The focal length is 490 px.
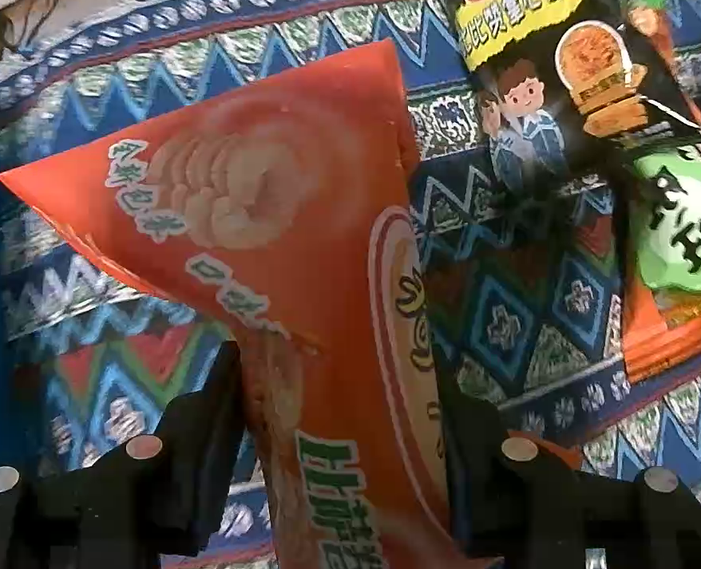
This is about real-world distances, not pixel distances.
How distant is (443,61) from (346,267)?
15.1cm

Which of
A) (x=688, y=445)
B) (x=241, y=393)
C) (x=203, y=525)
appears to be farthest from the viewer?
(x=688, y=445)

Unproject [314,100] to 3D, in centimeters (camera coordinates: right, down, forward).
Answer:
(-0.7, -3.5, 8.8)

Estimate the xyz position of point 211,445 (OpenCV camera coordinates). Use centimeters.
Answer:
(-2.5, 3.0, 8.4)

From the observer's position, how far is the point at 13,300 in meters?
0.174

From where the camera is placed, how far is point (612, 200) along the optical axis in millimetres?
194

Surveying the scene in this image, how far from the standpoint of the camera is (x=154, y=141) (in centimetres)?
8.2

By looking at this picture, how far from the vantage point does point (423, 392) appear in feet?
0.289

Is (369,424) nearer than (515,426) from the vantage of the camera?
Yes

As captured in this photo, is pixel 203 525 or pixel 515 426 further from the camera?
pixel 515 426

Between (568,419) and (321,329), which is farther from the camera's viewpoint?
(568,419)

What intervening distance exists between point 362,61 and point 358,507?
0.289 feet

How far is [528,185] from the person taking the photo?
0.554 feet

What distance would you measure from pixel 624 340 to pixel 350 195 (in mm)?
152

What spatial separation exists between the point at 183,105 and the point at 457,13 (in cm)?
11.7

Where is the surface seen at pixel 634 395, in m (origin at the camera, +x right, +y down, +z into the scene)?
(0.118, 0.049, 0.177)

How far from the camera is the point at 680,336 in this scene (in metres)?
0.159

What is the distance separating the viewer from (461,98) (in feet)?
0.638

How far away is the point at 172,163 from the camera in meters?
0.081

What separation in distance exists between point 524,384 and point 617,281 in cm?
6.1

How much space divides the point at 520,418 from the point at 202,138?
15.1cm

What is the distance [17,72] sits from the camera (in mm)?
187

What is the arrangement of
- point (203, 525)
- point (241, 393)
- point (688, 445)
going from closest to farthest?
point (203, 525) < point (241, 393) < point (688, 445)
